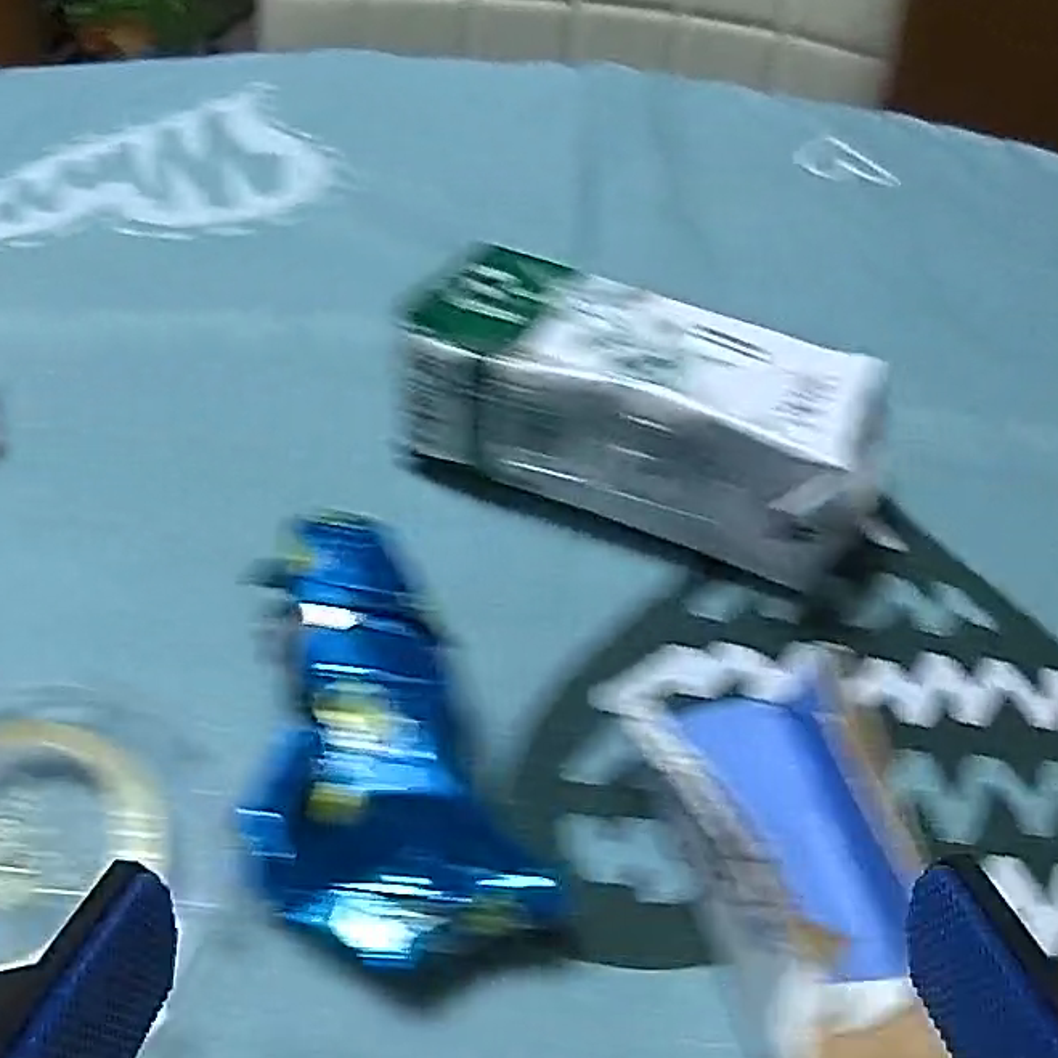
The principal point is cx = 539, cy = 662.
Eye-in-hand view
- Taking the camera as the origin, where is the blue foil wrapper? Express it as x, y, z in m along x right, y down, z forward.
= [-0.026, 0.033, 0.145]
